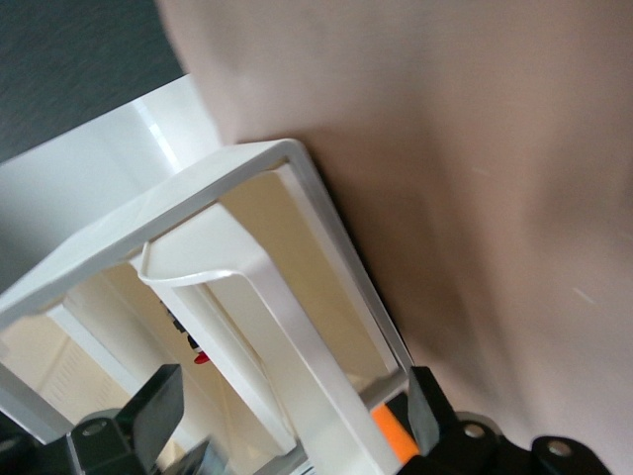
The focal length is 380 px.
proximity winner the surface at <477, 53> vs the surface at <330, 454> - the surface at <477, 53>
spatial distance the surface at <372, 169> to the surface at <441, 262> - 3 inches
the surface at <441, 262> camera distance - 9 inches
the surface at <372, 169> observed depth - 10 inches
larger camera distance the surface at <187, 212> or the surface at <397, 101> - the surface at <187, 212>
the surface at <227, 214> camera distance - 11 inches
